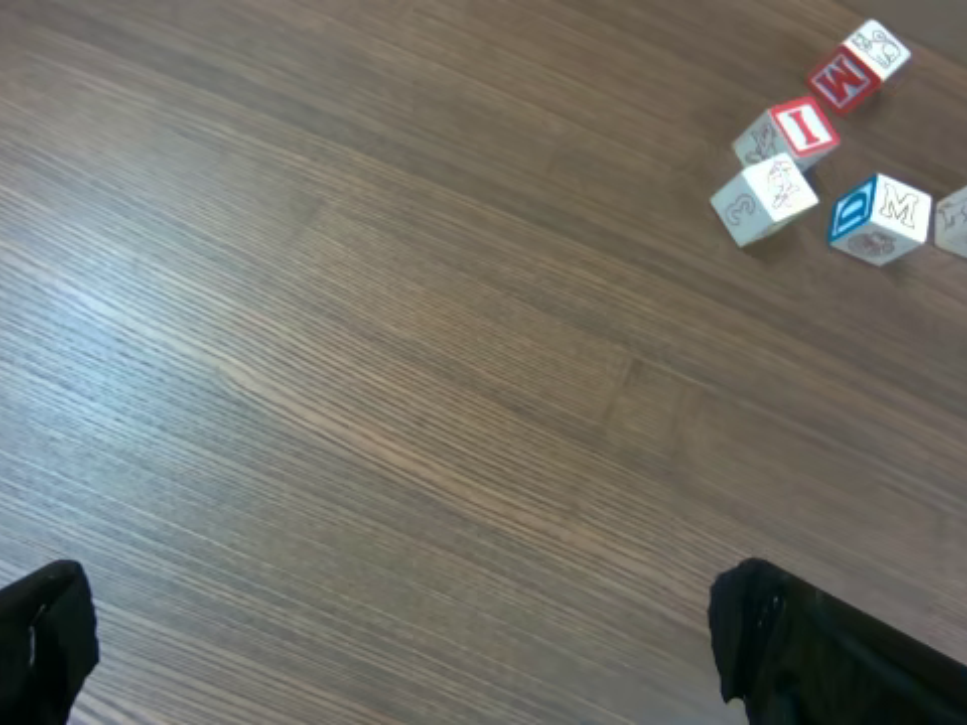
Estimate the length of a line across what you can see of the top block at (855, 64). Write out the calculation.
Physical span ≈ 3.0 cm
Edge pixels: (838, 46), (877, 87)
Span in pixels = sqrt((877 - 838)^2 + (87 - 46)^2) = 57 px
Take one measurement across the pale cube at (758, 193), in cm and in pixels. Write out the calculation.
Physical span ≈ 3.3 cm
Edge pixels: (743, 170), (781, 226)
Span in pixels = sqrt((781 - 743)^2 + (226 - 170)^2) = 68 px
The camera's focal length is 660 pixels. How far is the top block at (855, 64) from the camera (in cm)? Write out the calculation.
Distance = focal length * physical span / span in pixels = 660 * 3.0 / 57 = 34.7 cm
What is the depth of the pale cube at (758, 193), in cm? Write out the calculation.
Distance = focal length * physical span / span in pixels = 660 * 3.3 / 68 = 32.0 cm
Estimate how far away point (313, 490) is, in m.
0.267
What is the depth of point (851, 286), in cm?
33.8
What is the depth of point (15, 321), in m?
0.267
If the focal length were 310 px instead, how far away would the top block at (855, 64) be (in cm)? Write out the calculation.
Distance = focal length * physical span / span in pixels = 310 * 3.0 / 57 = 16.3 cm
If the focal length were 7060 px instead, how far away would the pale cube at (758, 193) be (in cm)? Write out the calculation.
Distance = focal length * physical span / span in pixels = 7060 * 3.3 / 68 = 342.6 cm
